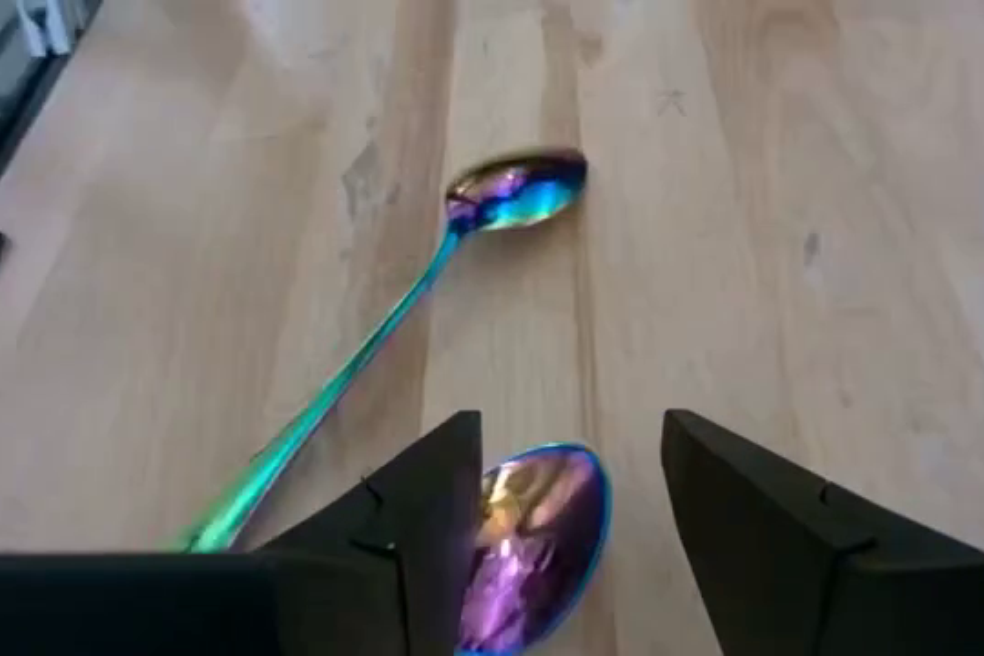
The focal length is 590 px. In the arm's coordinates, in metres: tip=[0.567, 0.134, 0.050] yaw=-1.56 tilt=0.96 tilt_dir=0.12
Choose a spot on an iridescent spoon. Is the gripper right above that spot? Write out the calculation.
Iridescent spoon: at (540, 531)
Where the gripper would land: (585, 498)
Gap right in the picture: about -0.008 m
Gap up in the picture: about -0.013 m
Picture right, in the arm's axes = (cos(yaw), sin(yaw)) = (cos(-1.56), sin(-1.56)) = (0.011, -1.000)
Picture up, in the arm's axes = (-sin(yaw), cos(yaw)) = (1.000, 0.011)
Move = gap right * picture right + gap up * picture up = -0.008 * (0.011, -1.000) + (-0.013) * (1.000, 0.011) = (-0.013, 0.008) m
Target = tip + move = (0.567, 0.134) + (-0.013, 0.008) = (0.554, 0.142) m
Length of the move = sqrt((-0.013)^2 + 0.008^2) = 0.015 m
Lined up (within 0.02 m)? 0.015 < 0.02, so yes
